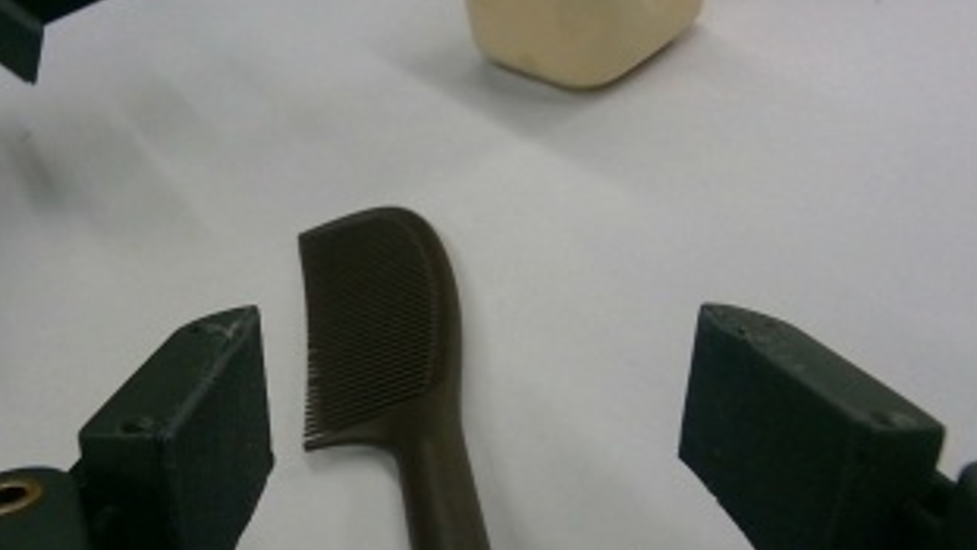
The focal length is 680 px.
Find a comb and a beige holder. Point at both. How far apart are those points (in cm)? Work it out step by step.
Comb: pixel (381, 293), depth ≈ 22.5 cm
Beige holder: pixel (570, 36), depth ≈ 26.2 cm
Gap across the image ≈ 12.5 cm
Depth gap = 26.2 - 22.5 = 3.7 cm
Distance = √(gap across the image² + depth gap²) = √(12.5² + 3.7²) = 13.0 cm
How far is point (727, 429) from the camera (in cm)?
9.5
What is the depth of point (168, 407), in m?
0.075
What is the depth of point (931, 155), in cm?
22.2
